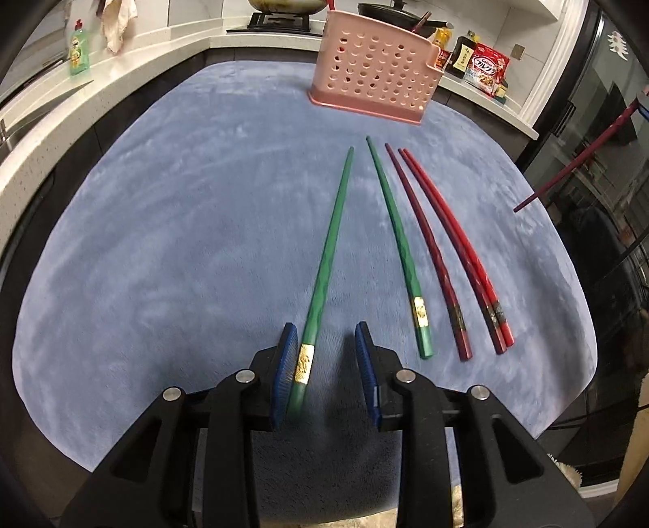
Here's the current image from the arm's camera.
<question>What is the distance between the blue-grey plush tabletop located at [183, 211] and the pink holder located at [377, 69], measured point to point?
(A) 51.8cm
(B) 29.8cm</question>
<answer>B</answer>
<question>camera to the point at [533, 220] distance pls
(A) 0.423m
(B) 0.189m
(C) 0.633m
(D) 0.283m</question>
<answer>D</answer>
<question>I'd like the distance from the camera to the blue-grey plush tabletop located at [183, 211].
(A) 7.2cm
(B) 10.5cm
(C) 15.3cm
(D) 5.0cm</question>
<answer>C</answer>
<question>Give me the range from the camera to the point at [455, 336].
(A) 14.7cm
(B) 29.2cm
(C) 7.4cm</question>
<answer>A</answer>
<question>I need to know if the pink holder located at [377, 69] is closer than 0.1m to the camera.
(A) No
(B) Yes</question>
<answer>A</answer>
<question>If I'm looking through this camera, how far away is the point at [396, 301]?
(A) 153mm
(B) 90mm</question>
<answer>A</answer>
